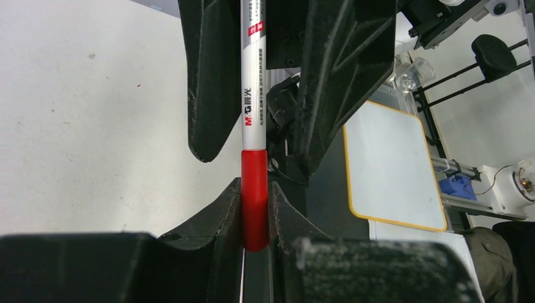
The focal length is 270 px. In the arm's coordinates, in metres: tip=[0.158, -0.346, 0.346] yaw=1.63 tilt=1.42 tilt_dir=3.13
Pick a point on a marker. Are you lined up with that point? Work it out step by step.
Marker: pixel (257, 113)
Going straight down, the gripper lands at: (256, 185)
Error right in the picture ~ -0.019 m
Error up in the picture ~ 0.011 m
Picture right, in the arm's axes = (cos(yaw), sin(yaw)) = (cos(1.63), sin(1.63)) = (-0.059, 0.998)
Picture up, in the arm's axes = (-sin(yaw), cos(yaw)) = (-0.998, -0.059)
Move = error right * picture right + error up * picture up = -0.019 * (-0.059, 0.998) + 0.011 * (-0.998, -0.059) = (-0.010, -0.020) m
Target = tip + move = (0.158, -0.346) + (-0.010, -0.020) = (0.148, -0.366) m
Length of the move = sqrt((-0.010)**2 + (-0.020)**2) = 0.022 m
Lined up (within 0.02 m)? 0.022 >= 0.02, so no
